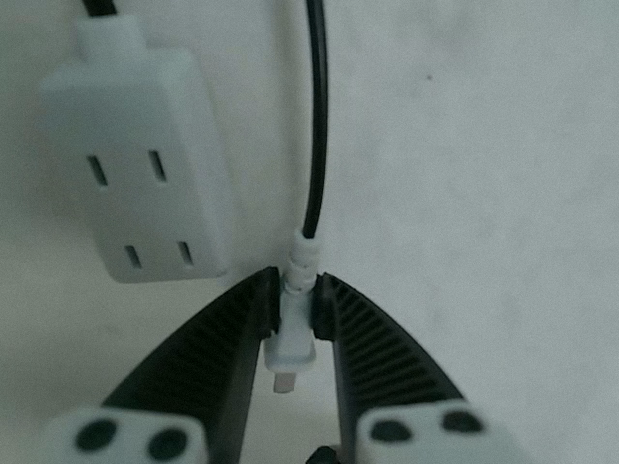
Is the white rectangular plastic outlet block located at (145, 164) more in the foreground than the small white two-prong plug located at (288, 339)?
Yes.

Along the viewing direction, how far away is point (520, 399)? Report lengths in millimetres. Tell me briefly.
Point (520, 399) lies at roughly 171 millimetres from the camera.

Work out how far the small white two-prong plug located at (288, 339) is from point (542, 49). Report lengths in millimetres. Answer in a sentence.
A string stretched from the small white two-prong plug located at (288, 339) to point (542, 49) would measure 99 millimetres.

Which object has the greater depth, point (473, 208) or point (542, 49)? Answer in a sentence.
Between point (542, 49) and point (473, 208), the one that lies farther from the camera is point (473, 208).

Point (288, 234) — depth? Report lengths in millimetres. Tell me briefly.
The range from the camera to point (288, 234) is 125 millimetres.

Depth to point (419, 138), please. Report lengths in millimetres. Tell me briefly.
The picture puts point (419, 138) at a depth of 107 millimetres.

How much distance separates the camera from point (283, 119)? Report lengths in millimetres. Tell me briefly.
Point (283, 119) sits 105 millimetres from the camera.

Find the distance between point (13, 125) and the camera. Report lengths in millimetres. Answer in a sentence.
From the viewpoint of this photo, point (13, 125) is 103 millimetres away.

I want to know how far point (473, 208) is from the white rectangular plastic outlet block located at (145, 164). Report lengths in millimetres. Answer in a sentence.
The white rectangular plastic outlet block located at (145, 164) lies at a distance from point (473, 208) of about 83 millimetres.

